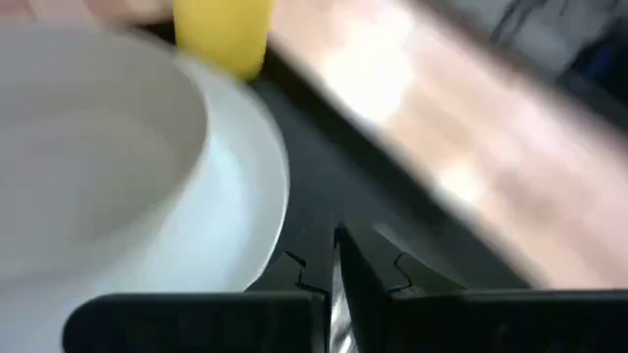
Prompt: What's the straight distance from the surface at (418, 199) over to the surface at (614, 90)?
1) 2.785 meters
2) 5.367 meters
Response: 1

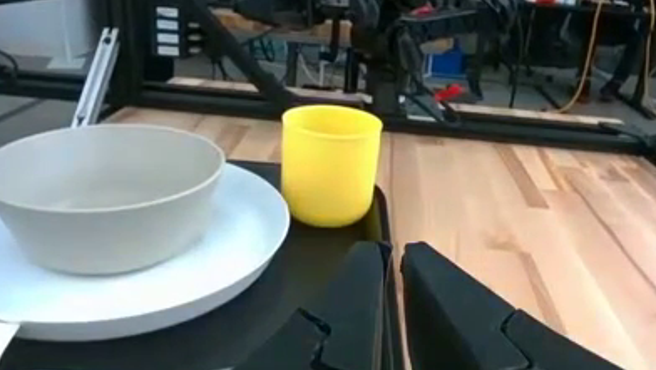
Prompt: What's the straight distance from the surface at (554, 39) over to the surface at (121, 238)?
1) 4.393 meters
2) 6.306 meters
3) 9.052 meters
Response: 1

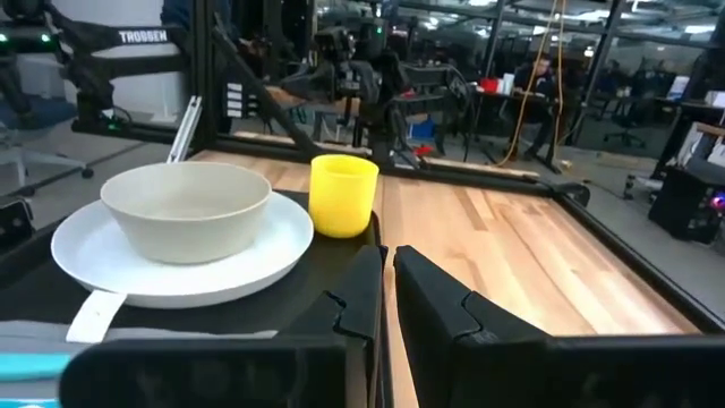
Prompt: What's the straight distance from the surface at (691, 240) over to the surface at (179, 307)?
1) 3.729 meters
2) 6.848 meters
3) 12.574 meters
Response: 1

